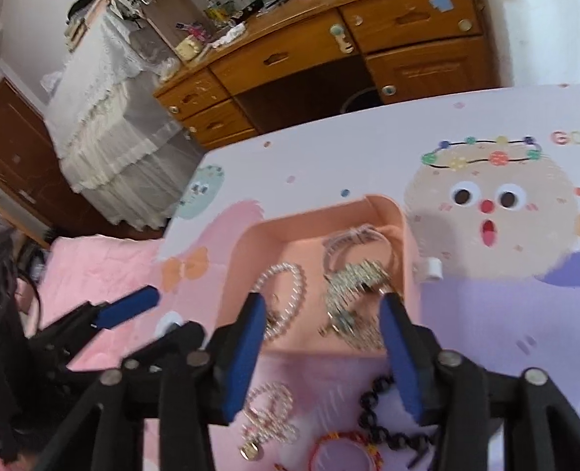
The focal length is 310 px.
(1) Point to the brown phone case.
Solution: I don't see the brown phone case anywhere in the frame.
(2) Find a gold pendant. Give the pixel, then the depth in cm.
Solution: <251, 450>, 23 cm
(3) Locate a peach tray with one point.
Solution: <247, 247>
